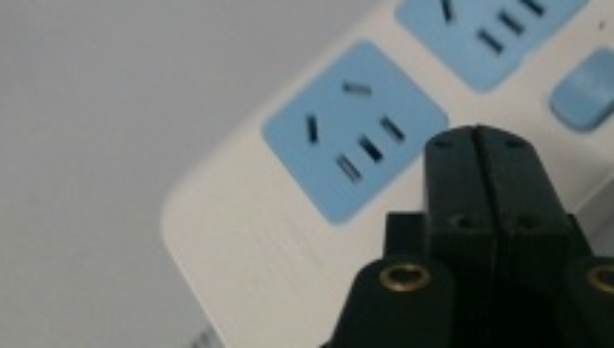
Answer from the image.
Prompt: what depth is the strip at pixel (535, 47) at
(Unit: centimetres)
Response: The depth is 13cm.

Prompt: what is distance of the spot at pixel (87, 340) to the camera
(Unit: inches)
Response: It's roughly 7in from the lens.

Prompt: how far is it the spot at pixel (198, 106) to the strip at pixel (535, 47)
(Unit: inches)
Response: Close to 4in.

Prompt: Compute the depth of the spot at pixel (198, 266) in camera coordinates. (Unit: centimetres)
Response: It's 14cm away.

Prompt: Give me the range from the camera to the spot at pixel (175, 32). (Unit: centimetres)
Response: About 22cm.

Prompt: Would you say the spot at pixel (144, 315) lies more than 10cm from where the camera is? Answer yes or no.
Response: Yes.

